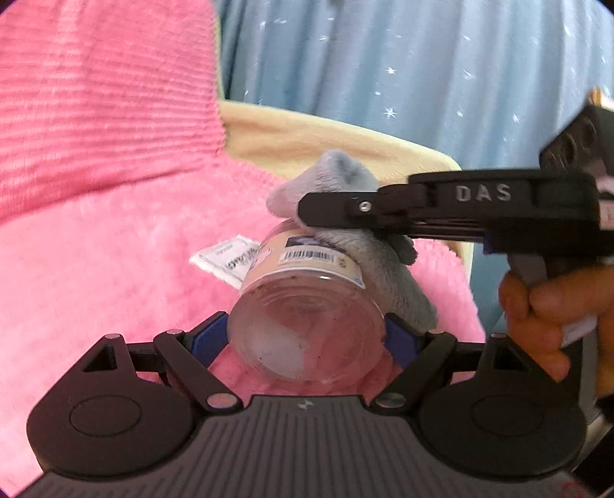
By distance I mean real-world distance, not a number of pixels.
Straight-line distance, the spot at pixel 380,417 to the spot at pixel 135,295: 20.9 cm.
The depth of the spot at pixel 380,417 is 5.3 cm.
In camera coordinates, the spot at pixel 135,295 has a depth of 19.3 cm.
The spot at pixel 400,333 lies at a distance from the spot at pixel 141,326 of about 16.8 cm.
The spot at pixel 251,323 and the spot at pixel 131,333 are 10.4 cm apart.
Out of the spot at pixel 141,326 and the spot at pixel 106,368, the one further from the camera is the spot at pixel 141,326.
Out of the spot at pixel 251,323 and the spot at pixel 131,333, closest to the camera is the spot at pixel 251,323.
